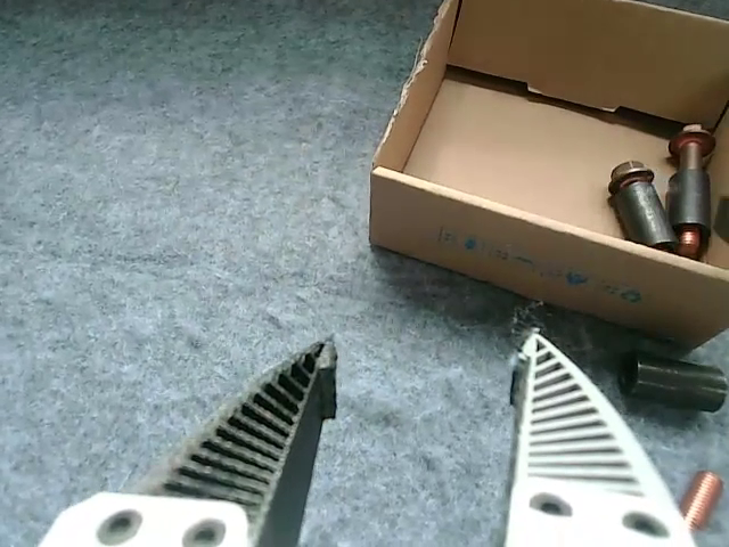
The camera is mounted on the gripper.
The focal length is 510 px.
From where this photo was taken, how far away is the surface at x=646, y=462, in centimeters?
approx. 8.4 cm
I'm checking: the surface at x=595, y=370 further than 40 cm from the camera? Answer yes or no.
no
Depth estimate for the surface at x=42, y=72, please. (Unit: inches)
approx. 12.5 in
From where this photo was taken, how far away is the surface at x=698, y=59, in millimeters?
approx. 260 mm
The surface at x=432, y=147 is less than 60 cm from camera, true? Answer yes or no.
yes
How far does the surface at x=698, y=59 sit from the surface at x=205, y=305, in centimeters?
approx. 27.3 cm
